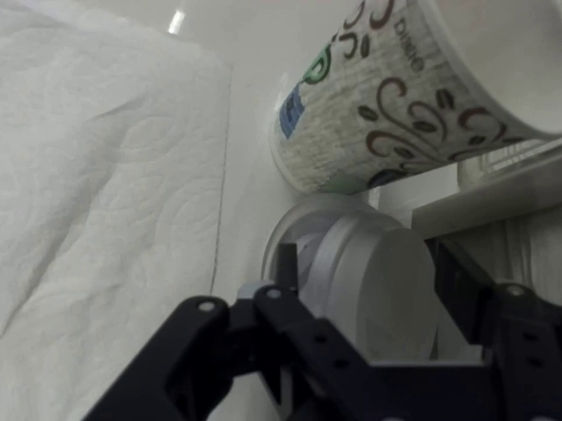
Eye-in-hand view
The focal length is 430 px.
The straight-line distance between the patterned paper cup at [394, 111] and the white paper towel at [61, 193] is 12.0 centimetres.
Between the point at [30, 252] and the point at [186, 97], the distance is 9.0 centimetres.
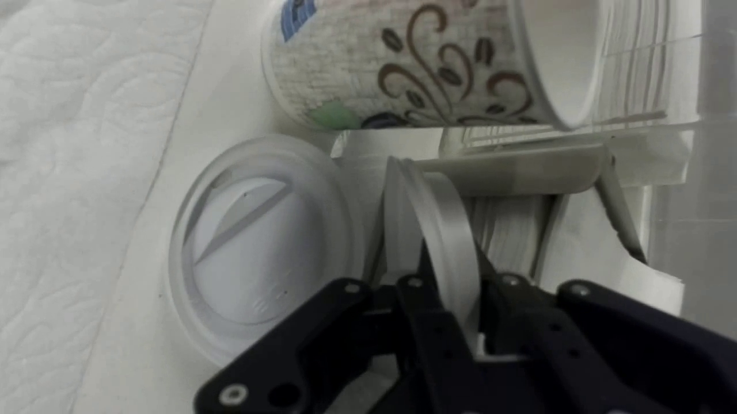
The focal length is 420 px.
The straight-line distance between the point at [404, 23] and the point at [227, 307] is 11.8 centimetres.
Between the patterned paper cup at [426, 62] and the white plastic lid at [444, 221], the distance is 5.5 centimetres.
